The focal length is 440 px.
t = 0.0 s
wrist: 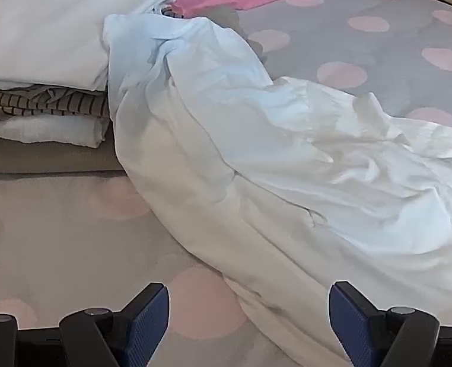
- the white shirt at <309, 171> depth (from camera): 16.5 inches
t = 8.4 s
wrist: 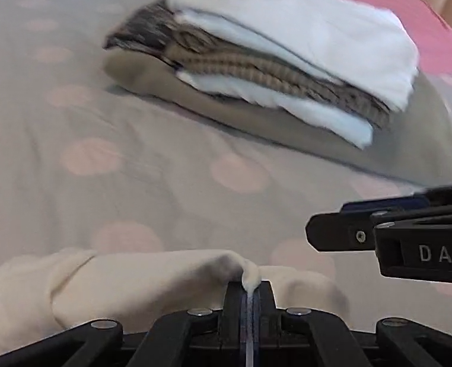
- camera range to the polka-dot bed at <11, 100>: 23.2 inches
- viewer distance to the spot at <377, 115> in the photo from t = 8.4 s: 21.4 inches
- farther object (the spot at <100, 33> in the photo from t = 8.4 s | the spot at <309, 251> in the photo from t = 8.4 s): the spot at <100, 33> in the photo from t = 8.4 s
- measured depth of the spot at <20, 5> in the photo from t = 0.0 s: 17.9 inches
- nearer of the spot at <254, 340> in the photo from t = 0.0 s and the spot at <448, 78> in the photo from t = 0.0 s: the spot at <254, 340> in the photo from t = 0.0 s
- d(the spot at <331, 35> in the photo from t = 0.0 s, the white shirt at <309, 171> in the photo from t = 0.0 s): 14.6 inches
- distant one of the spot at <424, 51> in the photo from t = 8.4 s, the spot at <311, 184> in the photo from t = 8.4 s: the spot at <424, 51> in the photo from t = 8.4 s
